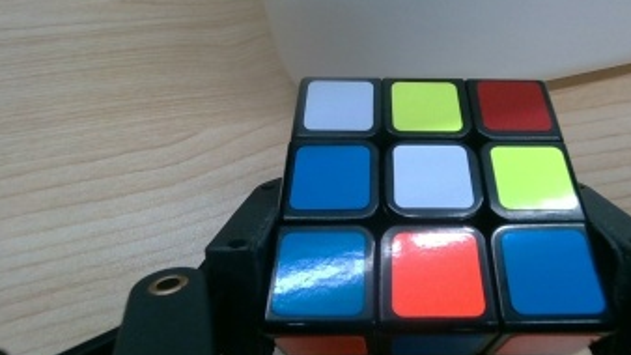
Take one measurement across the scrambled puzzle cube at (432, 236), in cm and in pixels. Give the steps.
Physical span ≈ 5.8 cm
Edge pixels: (277, 236), (587, 236)
Span in the image = 587 − 277 = 310 px
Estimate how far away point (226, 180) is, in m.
0.14
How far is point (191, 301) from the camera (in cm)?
6.3
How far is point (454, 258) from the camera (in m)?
0.07
